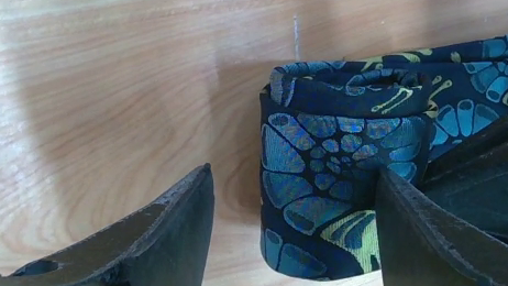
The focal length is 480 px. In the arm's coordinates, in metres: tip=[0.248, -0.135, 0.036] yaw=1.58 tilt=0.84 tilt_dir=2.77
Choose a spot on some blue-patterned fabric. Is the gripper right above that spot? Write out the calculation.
Blue-patterned fabric: pixel (360, 117)
Where the gripper would land: (294, 177)
Error right in the image ≈ 0.015 m
Error up in the image ≈ 0.020 m
Image right, in the arm's axes = (cos(yaw), sin(yaw)) = (cos(1.58), sin(1.58)) = (-0.009, 1.000)
Image up, in the arm's axes = (-sin(yaw), cos(yaw)) = (-1.000, -0.009)
Move = error right * image right + error up * image up = 0.015 * (-0.009, 1.000) + 0.020 * (-1.000, -0.009) = (-0.020, 0.015) m
Target = tip + move = (0.248, -0.135) + (-0.020, 0.015) = (0.228, -0.120) m
Length of the move = sqrt((-0.020)^2 + 0.015^2) = 0.025 m
Lined up (within 0.02 m)? 0.025 >= 0.02, so no
